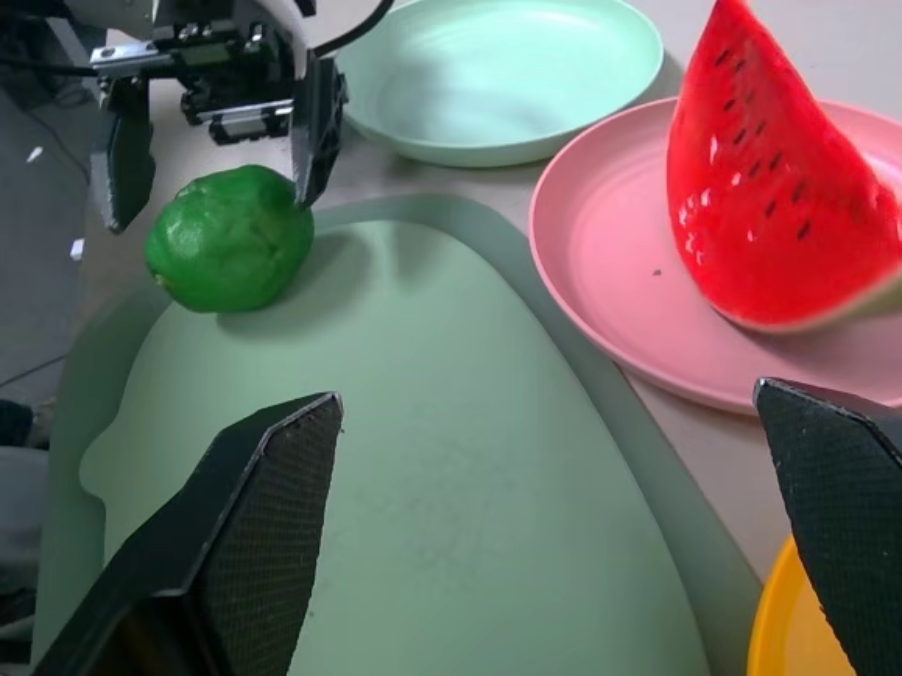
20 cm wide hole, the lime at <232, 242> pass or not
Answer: Yes.
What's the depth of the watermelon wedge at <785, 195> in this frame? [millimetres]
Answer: Roughly 206 mm.
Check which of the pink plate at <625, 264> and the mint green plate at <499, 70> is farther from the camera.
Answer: The mint green plate.
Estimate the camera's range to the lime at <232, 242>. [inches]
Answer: Roughly 10 in.
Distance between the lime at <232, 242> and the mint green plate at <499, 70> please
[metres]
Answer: Roughly 0.22 m.
